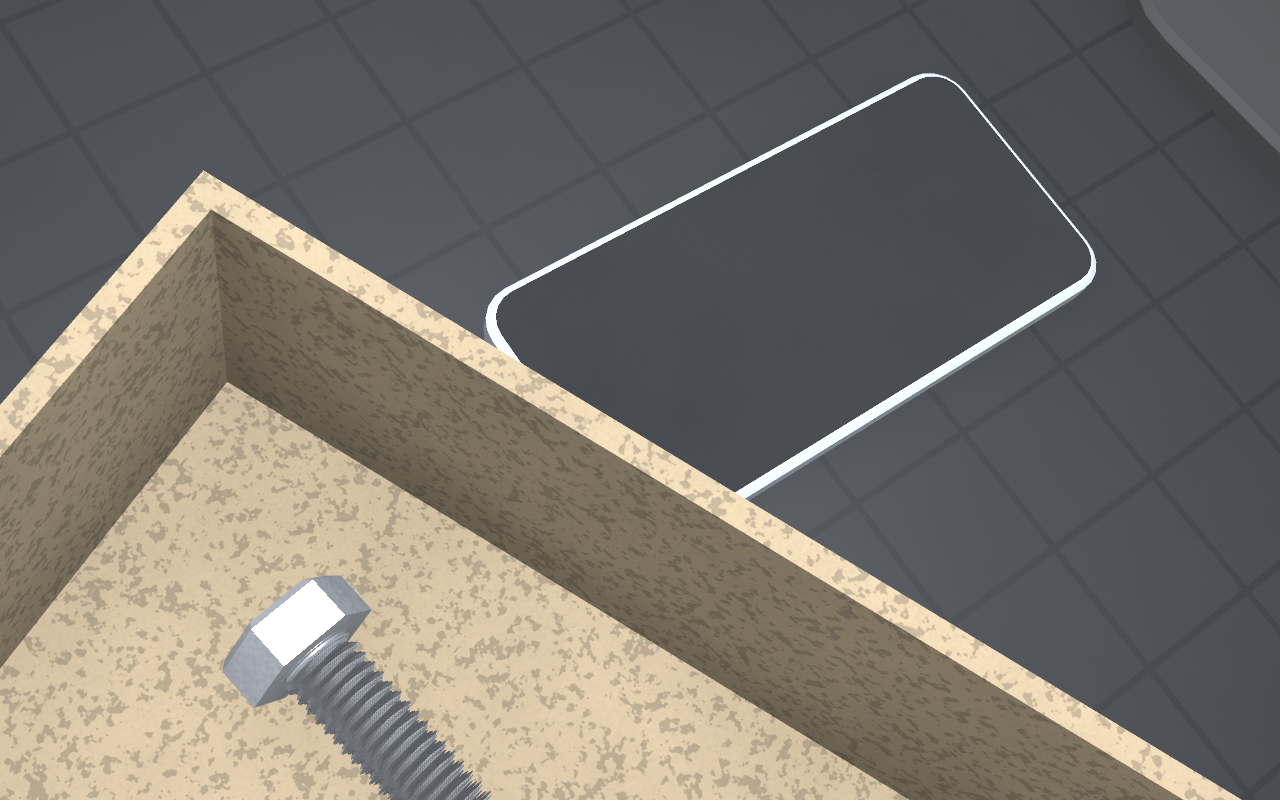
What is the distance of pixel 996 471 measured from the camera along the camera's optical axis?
1.214 feet

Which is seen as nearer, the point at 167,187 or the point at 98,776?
the point at 98,776

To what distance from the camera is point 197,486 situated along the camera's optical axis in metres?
0.329

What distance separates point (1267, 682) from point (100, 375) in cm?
25.8

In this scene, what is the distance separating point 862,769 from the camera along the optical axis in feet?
1.087

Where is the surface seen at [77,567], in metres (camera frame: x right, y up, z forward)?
(-0.111, -0.033, 0.316)

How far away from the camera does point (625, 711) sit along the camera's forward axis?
12.89 inches

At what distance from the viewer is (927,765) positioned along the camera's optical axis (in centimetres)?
31.1

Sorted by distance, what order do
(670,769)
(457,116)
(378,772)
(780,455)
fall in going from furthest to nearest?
(457,116), (780,455), (670,769), (378,772)

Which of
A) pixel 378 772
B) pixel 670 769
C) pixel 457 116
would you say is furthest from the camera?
pixel 457 116

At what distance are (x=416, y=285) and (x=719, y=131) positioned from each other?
0.087 meters

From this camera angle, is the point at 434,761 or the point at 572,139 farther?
the point at 572,139

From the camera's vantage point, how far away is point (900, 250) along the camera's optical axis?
1.245 ft

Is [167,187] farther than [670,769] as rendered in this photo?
Yes

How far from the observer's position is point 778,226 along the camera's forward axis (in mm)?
376

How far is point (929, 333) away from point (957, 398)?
17mm

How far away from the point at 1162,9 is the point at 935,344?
126mm

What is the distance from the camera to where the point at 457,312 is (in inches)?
14.16

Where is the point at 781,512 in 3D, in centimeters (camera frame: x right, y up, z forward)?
(3.1, -2.5, 35.5)

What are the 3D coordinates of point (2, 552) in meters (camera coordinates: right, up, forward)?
(-0.109, -0.026, 0.274)

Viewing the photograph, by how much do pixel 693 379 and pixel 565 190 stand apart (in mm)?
58

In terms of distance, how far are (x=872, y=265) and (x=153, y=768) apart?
0.630ft

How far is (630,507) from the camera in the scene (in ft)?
0.936
